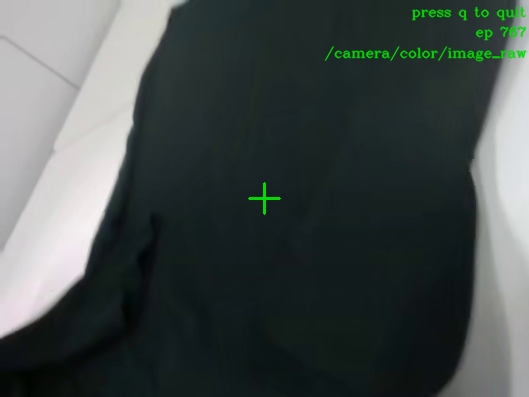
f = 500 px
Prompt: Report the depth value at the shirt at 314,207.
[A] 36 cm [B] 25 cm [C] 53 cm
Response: A

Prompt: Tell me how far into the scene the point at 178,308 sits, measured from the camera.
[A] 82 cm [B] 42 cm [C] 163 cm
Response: B

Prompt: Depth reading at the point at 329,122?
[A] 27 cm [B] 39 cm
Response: B

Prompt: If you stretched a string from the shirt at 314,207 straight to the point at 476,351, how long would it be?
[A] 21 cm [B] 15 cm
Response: B

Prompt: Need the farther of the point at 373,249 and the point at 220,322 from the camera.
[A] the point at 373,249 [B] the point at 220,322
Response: B

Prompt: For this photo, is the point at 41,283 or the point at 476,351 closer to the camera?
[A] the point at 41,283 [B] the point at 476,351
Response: B

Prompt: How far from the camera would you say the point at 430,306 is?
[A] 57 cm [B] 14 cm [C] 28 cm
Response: C

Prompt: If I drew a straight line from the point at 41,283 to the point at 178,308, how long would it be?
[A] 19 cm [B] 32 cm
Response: B

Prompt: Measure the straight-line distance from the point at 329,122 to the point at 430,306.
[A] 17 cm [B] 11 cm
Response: A

